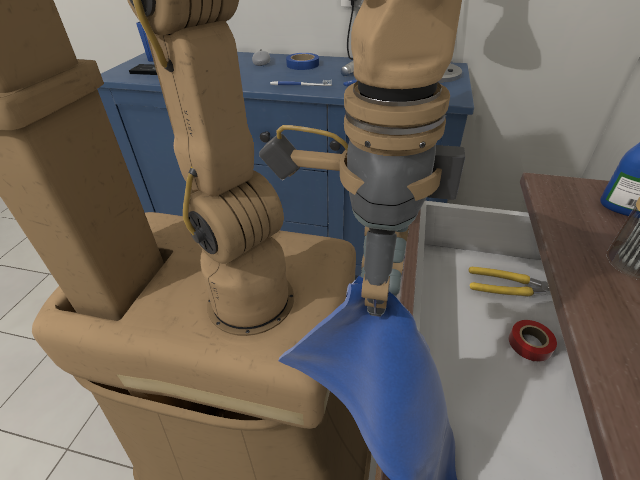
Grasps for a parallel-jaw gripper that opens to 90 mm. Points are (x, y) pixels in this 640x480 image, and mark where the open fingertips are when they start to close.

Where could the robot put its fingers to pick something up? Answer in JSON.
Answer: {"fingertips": [[503, 327], [559, 358]]}

